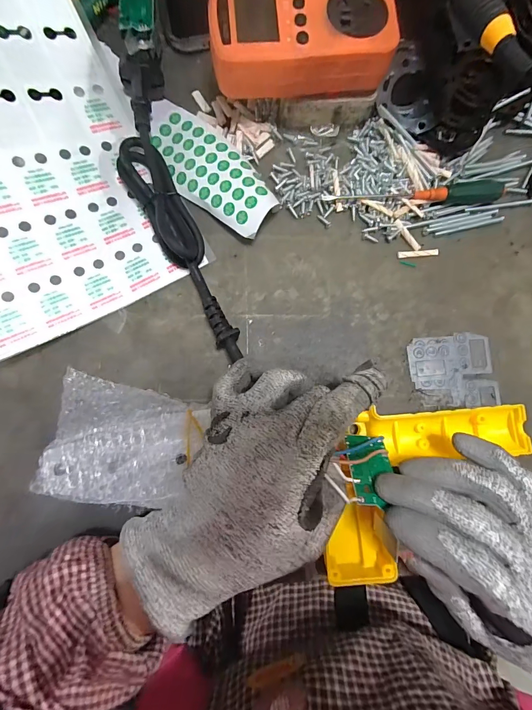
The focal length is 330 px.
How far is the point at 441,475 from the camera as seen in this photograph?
0.194 m

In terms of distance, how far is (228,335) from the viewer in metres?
0.237

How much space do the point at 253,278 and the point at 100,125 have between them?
6.72 inches

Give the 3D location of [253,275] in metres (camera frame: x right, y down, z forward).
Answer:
(-0.010, -0.065, 0.271)

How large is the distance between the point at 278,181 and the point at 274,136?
41 mm

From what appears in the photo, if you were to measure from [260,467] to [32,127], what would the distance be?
0.943 feet

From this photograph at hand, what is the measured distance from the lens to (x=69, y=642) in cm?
16.5

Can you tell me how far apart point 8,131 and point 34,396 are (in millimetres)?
189

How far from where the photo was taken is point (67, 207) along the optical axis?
0.832 feet

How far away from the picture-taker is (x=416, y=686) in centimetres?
23.1

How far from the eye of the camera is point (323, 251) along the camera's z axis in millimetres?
279

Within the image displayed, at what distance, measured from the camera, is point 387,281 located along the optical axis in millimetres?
279

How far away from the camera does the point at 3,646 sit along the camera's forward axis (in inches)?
6.73

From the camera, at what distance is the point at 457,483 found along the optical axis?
190mm

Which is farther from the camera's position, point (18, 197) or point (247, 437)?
point (18, 197)

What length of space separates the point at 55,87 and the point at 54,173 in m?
0.065

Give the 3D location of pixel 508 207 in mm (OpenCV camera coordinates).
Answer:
(208, -127, 285)

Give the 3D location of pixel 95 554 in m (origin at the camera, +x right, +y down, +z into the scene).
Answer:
(-0.098, 0.114, 0.190)

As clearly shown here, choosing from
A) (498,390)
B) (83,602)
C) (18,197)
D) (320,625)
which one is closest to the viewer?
(83,602)

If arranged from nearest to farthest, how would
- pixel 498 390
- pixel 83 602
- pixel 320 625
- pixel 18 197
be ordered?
pixel 83 602 → pixel 18 197 → pixel 498 390 → pixel 320 625

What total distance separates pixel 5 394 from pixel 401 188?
1.156ft

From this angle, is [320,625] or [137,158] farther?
[320,625]
